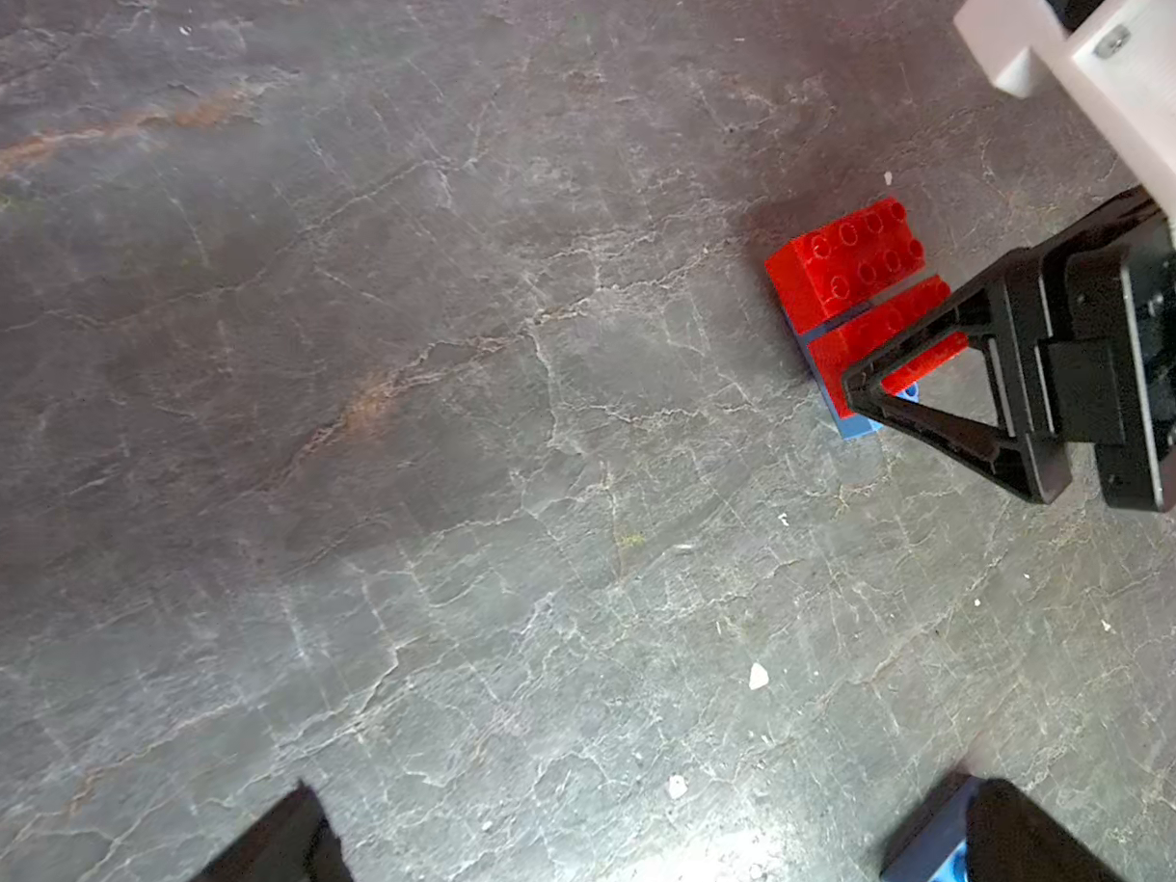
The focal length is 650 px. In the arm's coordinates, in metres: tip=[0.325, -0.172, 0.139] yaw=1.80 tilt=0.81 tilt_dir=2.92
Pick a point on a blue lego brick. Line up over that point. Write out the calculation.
Blue lego brick: at (922, 880)
Where the gripper would land: (484, 708)
Offset right in the image ~ 0.165 m
Offset up in the image ~ -0.065 m
Image right, in the arm's axes = (cos(yaw), sin(yaw)) = (cos(1.80), sin(1.80)) = (-0.227, 0.974)
Image up, in the arm's axes = (-sin(yaw), cos(yaw)) = (-0.974, -0.227)
Move = offset right * image right + offset up * image up = 0.165 * (-0.227, 0.974) + (-0.065) * (-0.974, -0.227) = (0.026, 0.175) m
Target = tip + move = (0.325, -0.172) + (0.026, 0.175) = (0.351, 0.003) m
Distance to move = sqrt(0.026**2 + 0.175**2) = 0.177 m
Lined up already (within 0.02 m)? 0.177 >= 0.02, so no
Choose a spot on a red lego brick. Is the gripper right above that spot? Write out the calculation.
Red lego brick: at (859, 253)
Where the gripper would land: (484, 708)
Offset right in the image ~ 0.133 m
Offset up in the image ~ 0.159 m
Image right, in the arm's axes = (cos(yaw), sin(yaw)) = (cos(1.80), sin(1.80)) = (-0.227, 0.974)
Image up, in the arm's axes = (-sin(yaw), cos(yaw)) = (-0.974, -0.227)
Move = offset right * image right + offset up * image up = 0.133 * (-0.227, 0.974) + 0.159 * (-0.974, -0.227) = (-0.185, 0.093) m
Target = tip + move = (0.325, -0.172) + (-0.185, 0.093) = (0.140, -0.079) m
Distance to move = sqrt((-0.185)**2 + 0.093**2) = 0.207 m
Lined up (within 0.02 m)? 0.207 >= 0.02, so no
